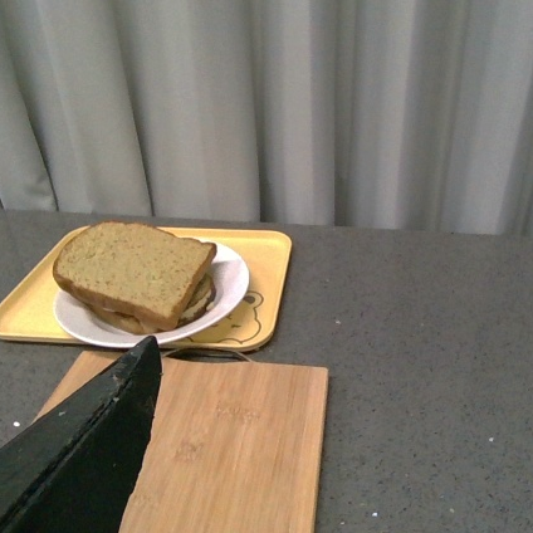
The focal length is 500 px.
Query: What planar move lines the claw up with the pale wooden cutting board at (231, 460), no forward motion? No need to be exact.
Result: 7 centimetres to the left, 26 centimetres down
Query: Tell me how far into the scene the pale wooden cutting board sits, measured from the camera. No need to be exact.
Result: 38 centimetres
